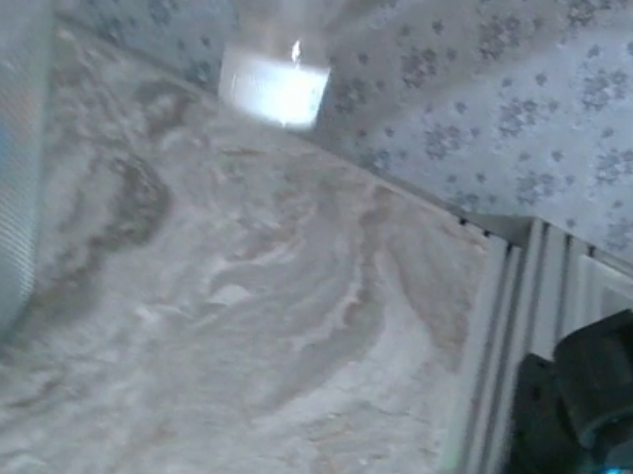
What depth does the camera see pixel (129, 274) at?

50.8 cm

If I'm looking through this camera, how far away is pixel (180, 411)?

43.7 cm

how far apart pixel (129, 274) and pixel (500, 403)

32.3 cm

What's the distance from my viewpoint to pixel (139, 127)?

63.5 cm

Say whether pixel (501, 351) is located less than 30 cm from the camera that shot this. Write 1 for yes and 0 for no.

0

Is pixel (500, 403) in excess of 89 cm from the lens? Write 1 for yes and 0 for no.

0

